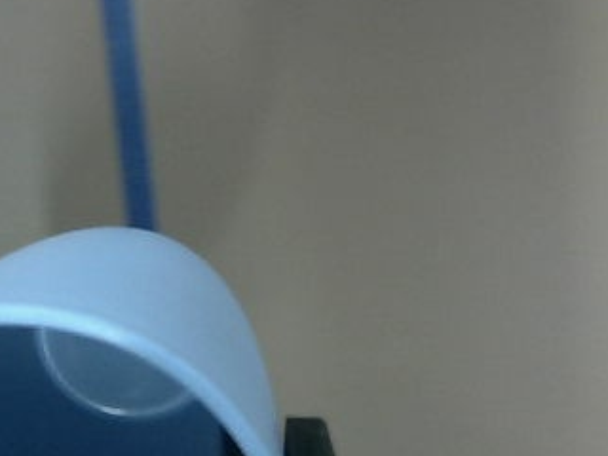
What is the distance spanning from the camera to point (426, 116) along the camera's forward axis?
0.305m

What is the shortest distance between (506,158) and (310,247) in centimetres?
7.5

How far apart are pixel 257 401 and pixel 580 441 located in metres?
0.218

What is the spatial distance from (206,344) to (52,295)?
0.091 ft

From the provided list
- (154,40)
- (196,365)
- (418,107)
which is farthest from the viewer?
(418,107)

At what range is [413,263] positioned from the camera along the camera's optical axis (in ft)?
1.016

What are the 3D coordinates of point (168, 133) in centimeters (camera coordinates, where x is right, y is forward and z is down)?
(-4.3, 28.1, -3.0)

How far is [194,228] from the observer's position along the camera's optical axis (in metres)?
0.287

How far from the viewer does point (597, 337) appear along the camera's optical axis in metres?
0.333

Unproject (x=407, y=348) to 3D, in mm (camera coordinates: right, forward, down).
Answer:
(36, 313, 42)

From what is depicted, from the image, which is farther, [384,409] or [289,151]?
[384,409]

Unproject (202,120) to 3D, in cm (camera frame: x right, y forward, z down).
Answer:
(-3.3, 28.3, -3.4)

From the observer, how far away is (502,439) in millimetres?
327

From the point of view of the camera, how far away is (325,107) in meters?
0.294

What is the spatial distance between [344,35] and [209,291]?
0.116 m

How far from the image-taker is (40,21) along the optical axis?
0.266 meters

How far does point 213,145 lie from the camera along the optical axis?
28.5 centimetres

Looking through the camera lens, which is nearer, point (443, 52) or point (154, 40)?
point (154, 40)

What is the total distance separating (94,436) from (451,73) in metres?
0.167

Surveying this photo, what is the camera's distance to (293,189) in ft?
0.967

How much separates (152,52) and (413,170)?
95mm

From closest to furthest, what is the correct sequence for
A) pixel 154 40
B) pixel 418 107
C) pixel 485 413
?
pixel 154 40 < pixel 418 107 < pixel 485 413

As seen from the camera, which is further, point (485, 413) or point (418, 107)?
point (485, 413)
